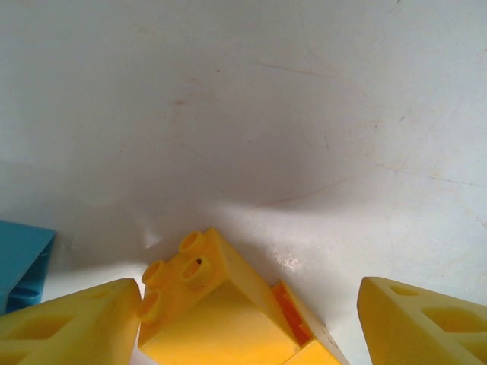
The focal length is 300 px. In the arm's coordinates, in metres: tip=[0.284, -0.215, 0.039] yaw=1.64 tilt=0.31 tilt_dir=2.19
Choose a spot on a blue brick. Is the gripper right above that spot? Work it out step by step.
Blue brick: at (23, 262)
Spot straight below the gripper: (248, 293)
Offset right in the picture ≈ -0.063 m
Offset up in the picture ≈ 0.016 m
Picture right, in the arm's axes = (cos(yaw), sin(yaw)) = (cos(1.64), sin(1.64)) = (-0.069, 0.998)
Picture up, in the arm's axes = (-sin(yaw), cos(yaw)) = (-0.998, -0.069)
Move = offset right × picture right + offset up × picture up = -0.063 × (-0.069, 0.998) + 0.016 × (-0.998, -0.069) = (-0.012, -0.064) m
Target = tip + move = (0.284, -0.215) + (-0.012, -0.064) = (0.272, -0.279) m
Distance to move = √((-0.012)² + (-0.064)²) = 0.065 m
Lined up (within 0.02 m)? 0.065 ≥ 0.02, so no
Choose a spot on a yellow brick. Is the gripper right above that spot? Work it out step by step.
Yellow brick: at (206, 305)
Spot straight below the gripper: (248, 293)
Offset right in the picture ≈ -0.015 m
Offset up in the picture ≈ 0.007 m (measured in the arm's xy plane; from this camera angle, the point appears below the landing spot)
Picture right, in the arm's axes = (cos(yaw), sin(yaw)) = (cos(1.64), sin(1.64)) = (-0.069, 0.998)
Picture up, in the arm's axes = (-sin(yaw), cos(yaw)) = (-0.998, -0.069)
Move = offset right × picture right + offset up × picture up = -0.015 × (-0.069, 0.998) + 0.007 × (-0.998, -0.069) = (-0.006, -0.015) m
Target = tip + move = (0.284, -0.215) + (-0.006, -0.015) = (0.278, -0.230) m
Distance to move = √((-0.006)² + (-0.015)²) = 0.016 m
Lined up (within 0.02 m)? 0.016 < 0.02, so yes
